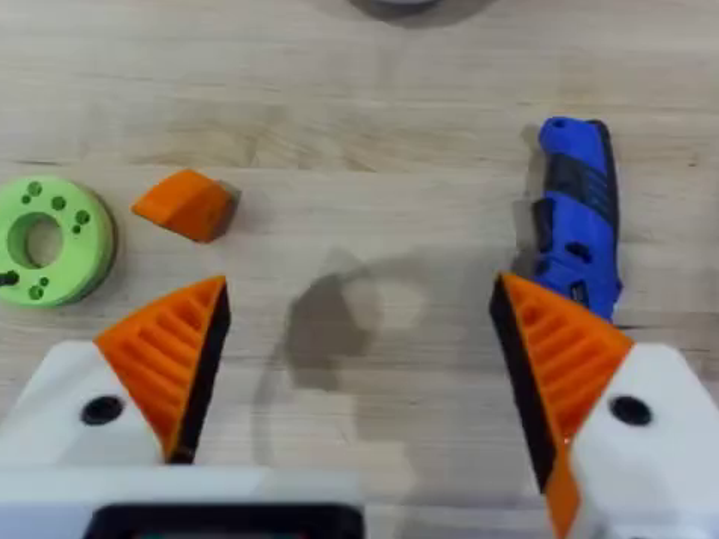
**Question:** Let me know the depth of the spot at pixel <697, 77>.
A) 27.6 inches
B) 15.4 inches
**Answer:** B)

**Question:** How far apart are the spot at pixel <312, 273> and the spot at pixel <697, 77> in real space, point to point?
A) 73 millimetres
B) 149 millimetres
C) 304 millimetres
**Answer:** C)

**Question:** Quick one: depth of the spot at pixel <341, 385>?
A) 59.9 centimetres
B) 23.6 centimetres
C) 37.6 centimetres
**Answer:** C)

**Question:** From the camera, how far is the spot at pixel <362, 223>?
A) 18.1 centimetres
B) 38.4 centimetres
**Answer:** B)

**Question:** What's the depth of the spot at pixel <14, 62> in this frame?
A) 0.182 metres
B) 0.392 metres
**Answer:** B)

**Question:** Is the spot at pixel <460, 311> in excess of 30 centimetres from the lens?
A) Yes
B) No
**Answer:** A)

